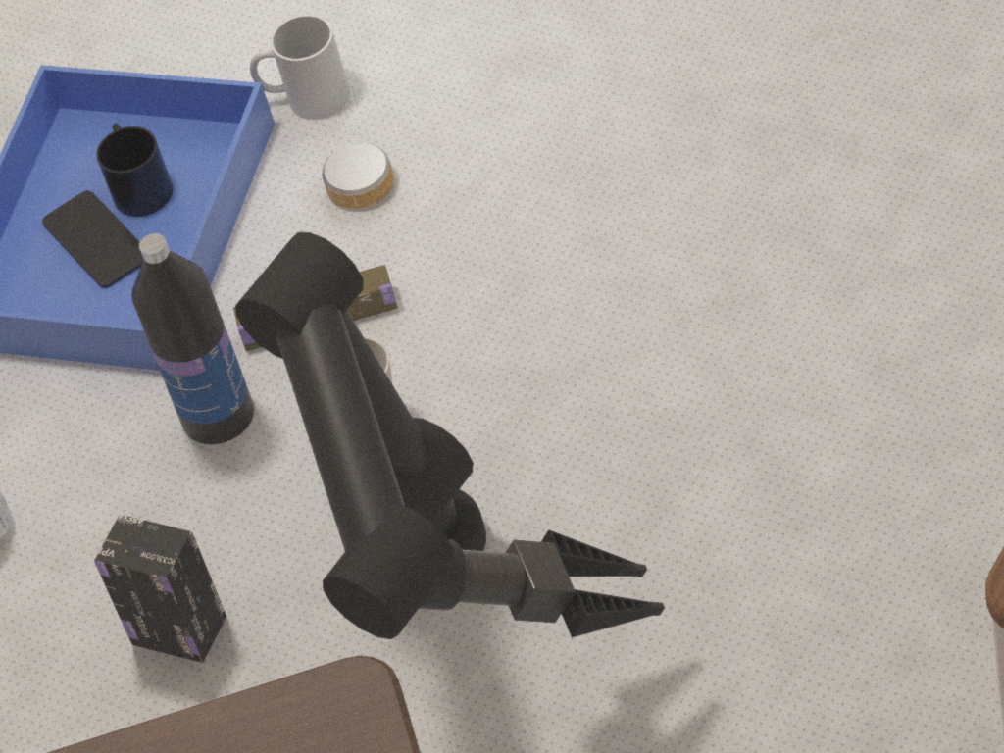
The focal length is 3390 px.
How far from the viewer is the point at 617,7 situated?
168.70 inches

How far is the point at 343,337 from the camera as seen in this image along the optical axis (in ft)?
11.484

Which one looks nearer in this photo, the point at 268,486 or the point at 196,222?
the point at 268,486

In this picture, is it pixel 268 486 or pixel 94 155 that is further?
pixel 94 155

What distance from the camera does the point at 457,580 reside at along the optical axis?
11.194 feet

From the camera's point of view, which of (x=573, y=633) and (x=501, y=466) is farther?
(x=501, y=466)

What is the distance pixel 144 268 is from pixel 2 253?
19.28 inches

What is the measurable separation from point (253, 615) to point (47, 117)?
843 millimetres

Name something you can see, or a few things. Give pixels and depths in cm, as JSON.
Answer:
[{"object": "can", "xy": [358, 175], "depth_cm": 413.2}, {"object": "bottle", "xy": [190, 344], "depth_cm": 381.4}]

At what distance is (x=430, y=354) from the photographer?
398.3 centimetres

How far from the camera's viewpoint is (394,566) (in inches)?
132.44

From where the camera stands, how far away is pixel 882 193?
4.019 metres

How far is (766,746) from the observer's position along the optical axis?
3573mm

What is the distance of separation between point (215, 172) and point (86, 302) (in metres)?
0.242

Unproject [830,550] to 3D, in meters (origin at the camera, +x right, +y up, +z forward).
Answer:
(0.360, -0.191, 3.714)

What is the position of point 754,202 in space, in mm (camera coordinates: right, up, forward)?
(301, 208, 4045)

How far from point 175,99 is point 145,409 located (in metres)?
0.464

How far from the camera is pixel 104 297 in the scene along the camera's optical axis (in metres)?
4.122
